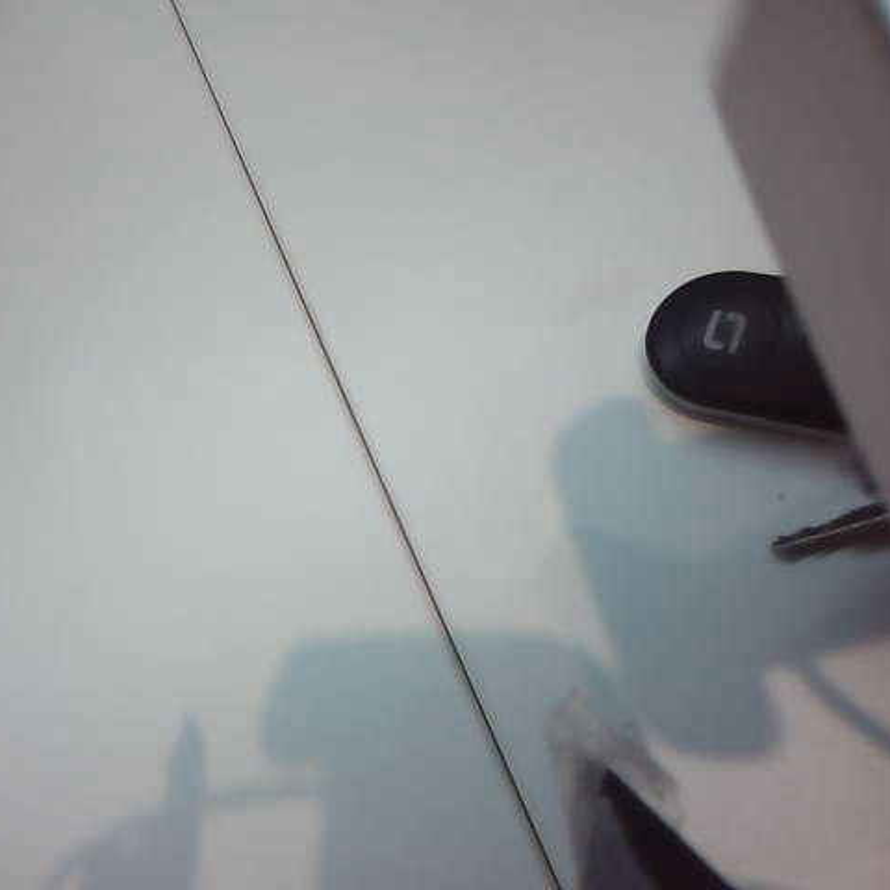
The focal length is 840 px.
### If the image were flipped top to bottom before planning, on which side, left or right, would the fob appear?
right

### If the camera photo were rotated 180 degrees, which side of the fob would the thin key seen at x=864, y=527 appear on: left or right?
left

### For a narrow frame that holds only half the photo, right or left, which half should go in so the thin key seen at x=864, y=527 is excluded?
left

